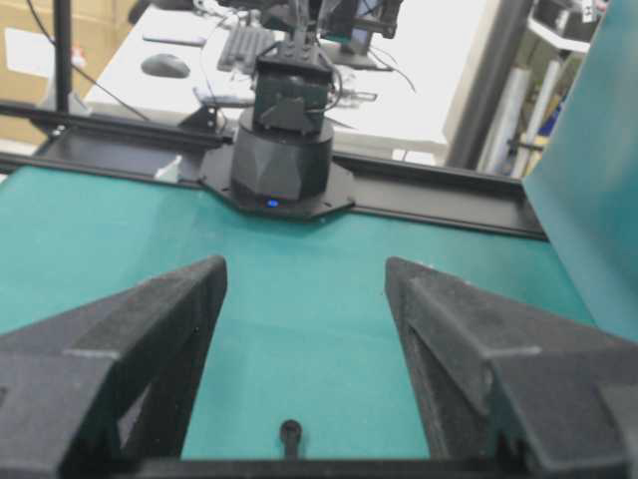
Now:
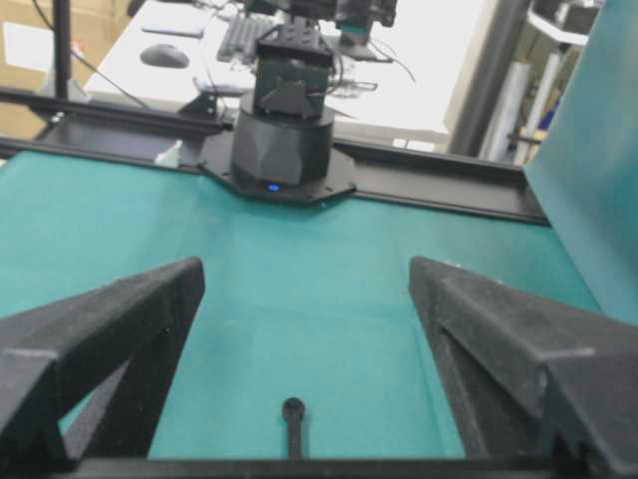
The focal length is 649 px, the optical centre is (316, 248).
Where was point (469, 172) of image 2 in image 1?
[467, 185]
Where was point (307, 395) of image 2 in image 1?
[303, 417]
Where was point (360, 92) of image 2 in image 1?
[360, 102]
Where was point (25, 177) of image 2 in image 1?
[25, 193]
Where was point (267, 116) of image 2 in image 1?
[267, 132]
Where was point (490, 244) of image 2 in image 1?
[489, 260]
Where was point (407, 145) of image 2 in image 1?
[406, 156]
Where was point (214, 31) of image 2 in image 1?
[215, 40]
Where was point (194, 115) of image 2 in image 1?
[194, 128]
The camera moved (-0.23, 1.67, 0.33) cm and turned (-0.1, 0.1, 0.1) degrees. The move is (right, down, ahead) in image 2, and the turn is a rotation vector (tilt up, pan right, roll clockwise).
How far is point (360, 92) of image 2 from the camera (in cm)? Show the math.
Match in image 1: (360, 102)
Lens distortion: small
With the camera's turn undone = (360, 102) rotated by (0.1, -0.1, -0.1) degrees = (359, 101)
Disparity in y = 101 − 92 = 9 px, too small to triangulate
Depth ≈ 134.9 cm
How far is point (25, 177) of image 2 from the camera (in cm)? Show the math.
Match in image 1: (25, 193)
Lens distortion: small
With the camera's turn undone = (25, 193) rotated by (0.1, -0.1, -0.1) degrees = (23, 192)
Disparity in y = 192 − 177 = 15 px
Pixels from centre = 192 − 248 = -56 px
Depth = (focal length × move down − pixels from centre × move ahead) / disparity = (649 × 1.67 − (-56) × 0.33) / 15 = (1083.83 − (-18.48)) / 15 = 1102.31 / 15 = 73.5 cm
